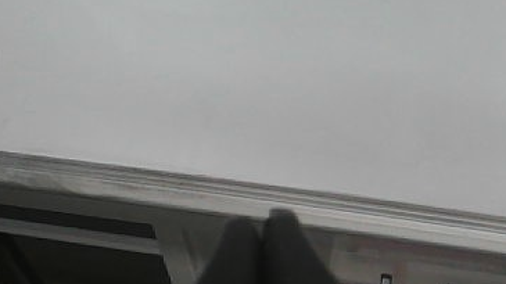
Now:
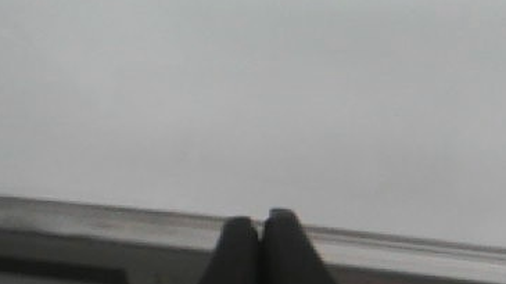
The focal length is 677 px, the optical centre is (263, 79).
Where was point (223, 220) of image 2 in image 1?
[250, 187]
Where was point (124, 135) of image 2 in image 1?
[147, 97]
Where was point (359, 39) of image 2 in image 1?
[396, 2]
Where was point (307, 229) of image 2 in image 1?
[336, 198]
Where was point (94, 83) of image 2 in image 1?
[116, 44]
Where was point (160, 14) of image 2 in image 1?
out of view
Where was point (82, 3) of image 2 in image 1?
out of view
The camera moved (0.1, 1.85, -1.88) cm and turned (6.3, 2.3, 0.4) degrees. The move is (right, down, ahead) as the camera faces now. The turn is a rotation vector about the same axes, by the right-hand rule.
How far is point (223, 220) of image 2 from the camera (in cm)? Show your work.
In image 1: (250, 187)
Lens distortion: small
Corrected for the turn = (250, 187) rotated by (-6.3, -2.3, -0.4) degrees = (223, 265)
Shift in y = 265 - 220 = 45 px
Pixels from centre = 265 - 79 = 186 px
Depth = (focal length * move down - pixels from centre * move ahead) / shift = (677 * 1.85 - 186 * (-1.88)) / 45 = (1252.45 - (-349.68)) / 45 = 1602.13 / 45 = 35.6 cm
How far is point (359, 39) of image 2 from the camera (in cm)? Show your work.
In image 1: (396, 2)
Lens distortion: small
Corrected for the turn = (396, 2) rotated by (-6.3, -2.3, -0.4) degrees = (367, 76)
Shift in y = 76 - 39 = 37 px
Pixels from centre = 76 - 79 = -3 px
Depth = (focal length * move down - pixels from centre * move ahead) / shift = (677 * 1.85 - (-3) * (-1.88)) / 37 = (1252.45 - 5.64) / 37 = 1246.81 / 37 = 33.7 cm
